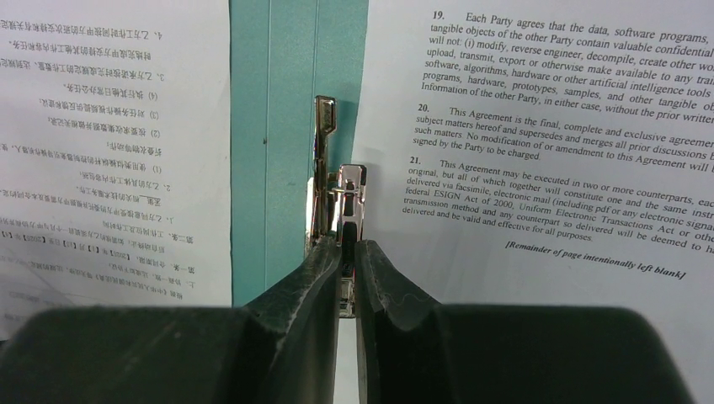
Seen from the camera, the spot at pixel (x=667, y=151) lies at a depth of 13.8 centimetres.
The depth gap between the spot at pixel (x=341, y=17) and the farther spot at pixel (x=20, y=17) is 2.7 centimetres.
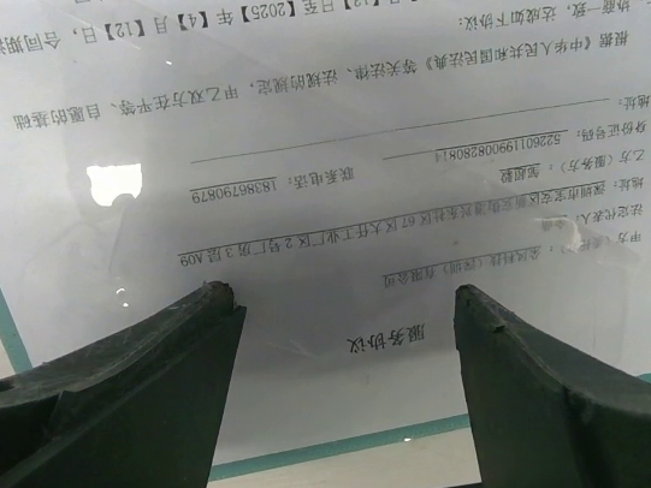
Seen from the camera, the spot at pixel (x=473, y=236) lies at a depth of 15.5 centimetres.
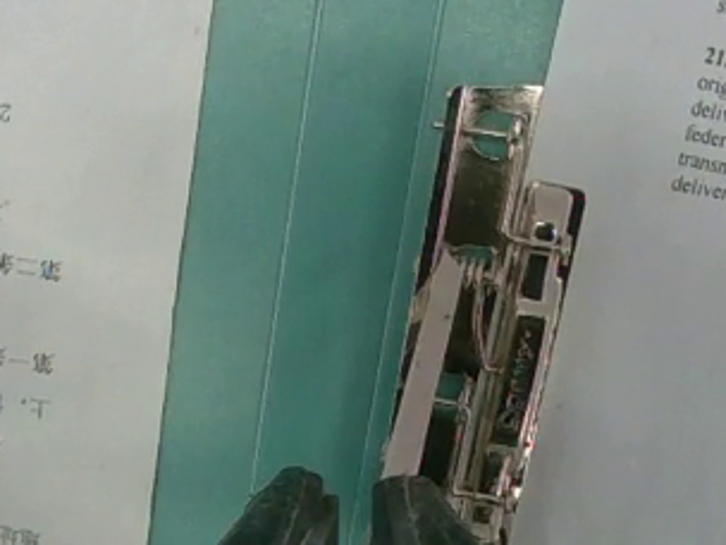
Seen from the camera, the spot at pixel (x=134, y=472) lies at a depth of 19.5 centimetres.
